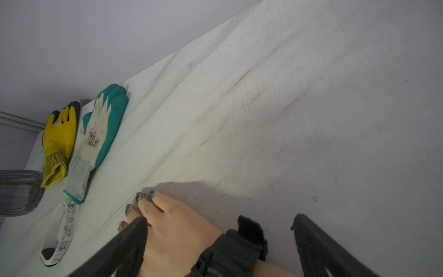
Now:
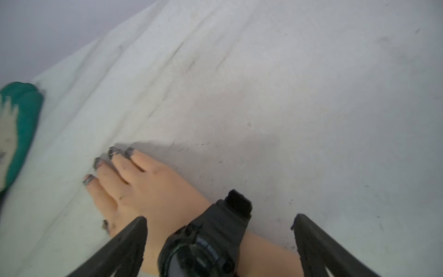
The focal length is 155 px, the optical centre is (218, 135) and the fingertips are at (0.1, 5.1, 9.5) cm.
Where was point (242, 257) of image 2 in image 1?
out of view
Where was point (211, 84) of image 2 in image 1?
[273, 128]
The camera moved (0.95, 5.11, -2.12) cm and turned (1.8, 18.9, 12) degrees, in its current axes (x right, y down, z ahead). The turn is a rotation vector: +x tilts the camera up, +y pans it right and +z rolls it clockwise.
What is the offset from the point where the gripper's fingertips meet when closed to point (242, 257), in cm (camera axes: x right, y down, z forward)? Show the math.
Same point in image 1: out of view, so can't triangulate
Depth ~ 10.2 cm
Right of the camera ~ 1.6 cm
Down from the camera ~ 7.5 cm
Offset = (right, down, depth) - fingertips = (1.6, 7.5, 10.2) - (0.1, 5.1, 9.5) = (1.5, 2.4, 0.7) cm
Between the fingers? no
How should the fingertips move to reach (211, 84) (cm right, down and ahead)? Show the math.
Same point in image 1: (273, 128)
Lens distortion: small, but non-square pixels can throw off triangulation
Depth ~ 19.3 cm
Right of the camera ~ -1.0 cm
Down from the camera ~ -5.9 cm
Offset = (right, down, depth) - fingertips = (-1.0, -5.9, 19.3) - (0.1, 5.1, 9.5) = (-1.1, -11.0, 9.8) cm
Between the fingers? no
